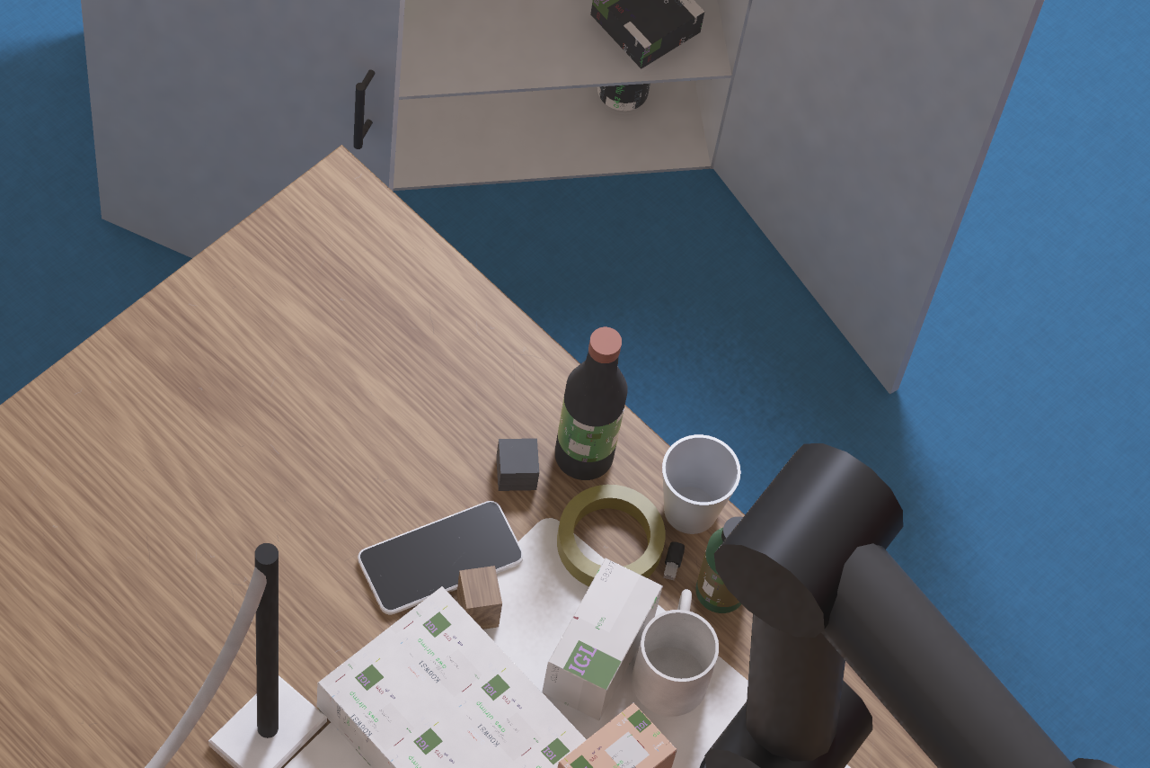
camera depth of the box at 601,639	2.87 meters
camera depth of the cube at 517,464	2.99 meters
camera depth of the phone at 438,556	2.97 meters
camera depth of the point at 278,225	3.14 meters
